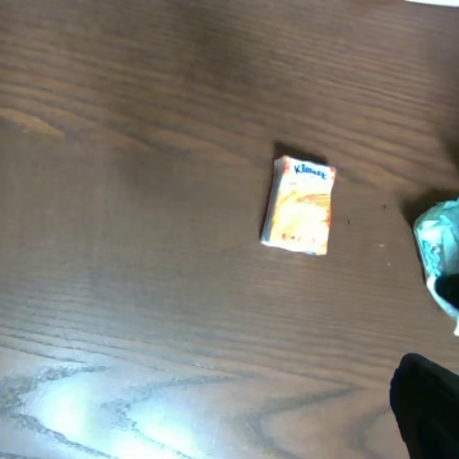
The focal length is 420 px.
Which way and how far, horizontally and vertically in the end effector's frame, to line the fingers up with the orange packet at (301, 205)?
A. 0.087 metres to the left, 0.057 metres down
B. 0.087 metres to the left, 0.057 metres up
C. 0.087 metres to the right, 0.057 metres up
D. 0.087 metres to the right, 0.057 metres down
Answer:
D.
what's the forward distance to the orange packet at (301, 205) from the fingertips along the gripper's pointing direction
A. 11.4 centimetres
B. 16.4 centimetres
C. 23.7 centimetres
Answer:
C.
